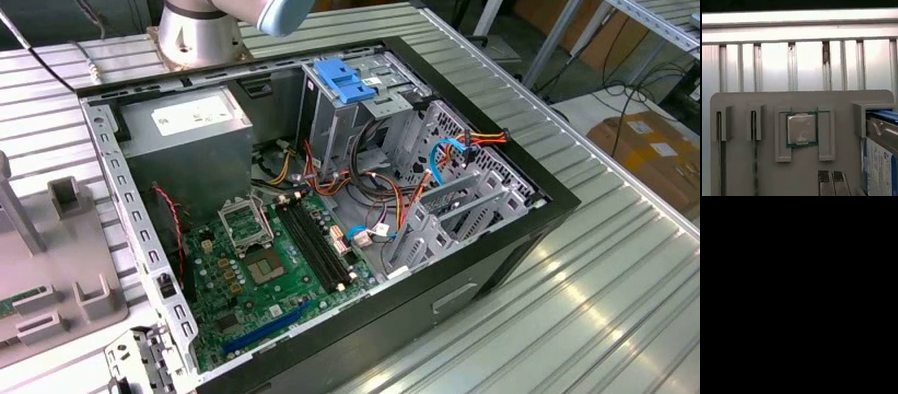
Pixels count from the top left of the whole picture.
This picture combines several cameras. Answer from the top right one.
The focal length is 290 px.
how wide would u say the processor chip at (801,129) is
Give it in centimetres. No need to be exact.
3 cm

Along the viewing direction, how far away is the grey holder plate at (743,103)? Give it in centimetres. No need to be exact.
32 cm

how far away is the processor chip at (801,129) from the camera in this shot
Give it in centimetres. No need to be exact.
31 cm

